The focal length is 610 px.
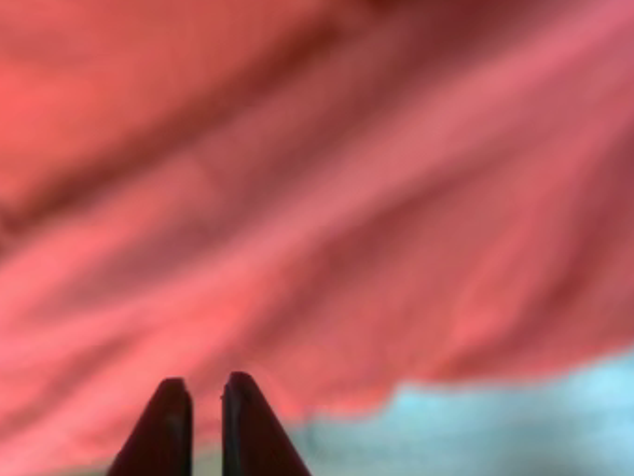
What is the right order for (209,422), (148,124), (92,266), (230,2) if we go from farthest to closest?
1. (209,422)
2. (92,266)
3. (148,124)
4. (230,2)

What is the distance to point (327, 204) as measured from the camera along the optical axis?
18.5 centimetres

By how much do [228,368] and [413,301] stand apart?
72 mm

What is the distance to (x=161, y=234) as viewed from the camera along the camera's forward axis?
0.655 feet

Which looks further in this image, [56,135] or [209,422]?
[209,422]

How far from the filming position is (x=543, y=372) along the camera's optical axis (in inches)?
7.88

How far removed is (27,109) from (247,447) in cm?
15.9

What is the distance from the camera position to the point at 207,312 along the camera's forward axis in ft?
0.693

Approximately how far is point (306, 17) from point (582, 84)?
2.76 inches

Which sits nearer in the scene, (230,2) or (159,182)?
(230,2)

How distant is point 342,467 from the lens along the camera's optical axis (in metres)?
0.235

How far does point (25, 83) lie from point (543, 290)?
6.69 inches

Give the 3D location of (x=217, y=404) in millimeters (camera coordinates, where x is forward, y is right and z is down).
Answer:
(231, -38, 63)

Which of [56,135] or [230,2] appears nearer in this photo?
[230,2]

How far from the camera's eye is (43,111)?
0.184m

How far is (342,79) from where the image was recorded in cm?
16.6

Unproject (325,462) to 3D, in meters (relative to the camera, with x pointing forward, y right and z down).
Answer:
(0.236, 0.002, 0.083)

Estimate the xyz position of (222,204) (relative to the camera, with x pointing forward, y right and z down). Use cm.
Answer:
(19.0, -3.0, -1.1)

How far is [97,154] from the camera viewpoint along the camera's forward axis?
18.9 centimetres

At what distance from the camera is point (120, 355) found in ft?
0.750

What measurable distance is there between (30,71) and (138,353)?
0.364ft

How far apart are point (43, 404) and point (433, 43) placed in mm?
212

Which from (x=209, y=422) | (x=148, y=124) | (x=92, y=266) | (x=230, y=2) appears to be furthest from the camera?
(x=209, y=422)
